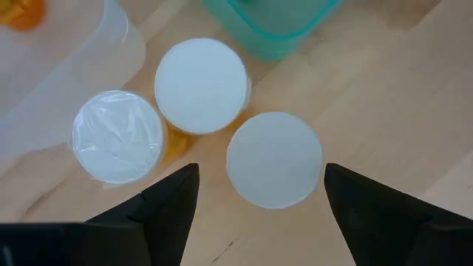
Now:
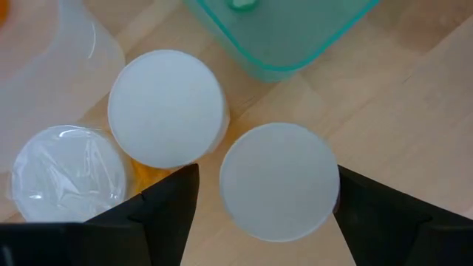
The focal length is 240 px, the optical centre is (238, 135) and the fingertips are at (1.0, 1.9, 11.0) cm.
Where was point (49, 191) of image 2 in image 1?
[102, 142]
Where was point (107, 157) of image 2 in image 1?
[148, 115]
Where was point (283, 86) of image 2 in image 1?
[285, 64]
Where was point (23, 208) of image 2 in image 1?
[81, 158]
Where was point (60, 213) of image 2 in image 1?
[111, 161]
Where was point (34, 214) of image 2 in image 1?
[90, 162]
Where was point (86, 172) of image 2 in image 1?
[131, 127]
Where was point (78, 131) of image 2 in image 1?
[125, 94]
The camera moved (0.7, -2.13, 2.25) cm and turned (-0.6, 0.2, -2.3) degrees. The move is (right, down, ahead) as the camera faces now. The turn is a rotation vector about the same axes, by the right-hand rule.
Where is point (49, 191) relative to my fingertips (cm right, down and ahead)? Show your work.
Same point in image 1: (102, 142)
Lens distortion: small
Corrected for the turn = (102, 142) rotated by (0.6, -0.2, 2.3) degrees = (101, 134)
Parallax in y = 134 − 191 = -57 px
Pixels from centre = 134 − 135 = -1 px
Depth = (focal length × move down − pixels from centre × move ahead) ÷ parallax = (240 × (-2.13) − (-1) × 2.25) ÷ (-57) = (-511.2 − (-2.25)) ÷ (-57) = -508.95 ÷ (-57) = 8.9 cm
Right of the camera = (x − centre x) × depth ÷ focal length = (49 − 238) × 8.9 ÷ 240 = -7.0 cm
Down from the camera = (y − centre y) × depth ÷ focal length = (191 − 135) × 8.9 ÷ 240 = 2.1 cm
From the fingertips = (right, down, depth) − fingertips = (-7.0, 2.1, 8.9) − (1.0, 1.9, 11.0) = (-8.0, 0.2, -2.1) cm
Is that point where the fingertips would close? no
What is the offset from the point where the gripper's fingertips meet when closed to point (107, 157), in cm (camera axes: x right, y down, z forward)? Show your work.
Same point in image 1: (148, 115)
Lens distortion: small
Corrected for the turn = (148, 115) rotated by (0.6, -0.2, 2.3) degrees = (148, 109)
Parallax in y = 109 − 157 = -48 px
Pixels from centre = 109 − 135 = -26 px
Depth = (focal length × move down − pixels from centre × move ahead) ÷ parallax = (240 × (-2.13) − (-26) × 2.25) ÷ (-48) = (-511.2 − (-58.5)) ÷ (-48) = -452.7 ÷ (-48) = 9.4 cm
Right of the camera = (x − centre x) × depth ÷ focal length = (107 − 238) × 9.4 ÷ 240 = -5.1 cm
Down from the camera = (y − centre y) × depth ÷ focal length = (157 − 135) × 9.4 ÷ 240 = 0.9 cm
From the fingertips = (right, down, depth) − fingertips = (-5.1, 0.9, 9.4) − (1.0, 1.9, 11.0) = (-6.1, -1.0, -1.6) cm
Is that point where the fingertips would close? no
